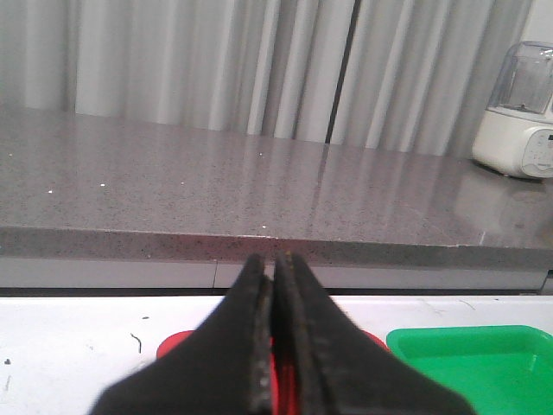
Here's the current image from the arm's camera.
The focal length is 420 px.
Point 480,271 is how far from the camera? The depth is 27.9 inches.
Which is closer: point 367,205, point 296,137? That would be point 367,205.
Need depth of point 149,212 from the camera. Around 23.4 inches.
Depth check: is point 61,367 in front of point 138,302 from the camera's point of view? yes
What's the camera's distance to point 393,87? Roughly 51.6 inches from the viewpoint.
Determine the distance from point 149,212 to point 138,302. Around 4.8 inches, point to point.
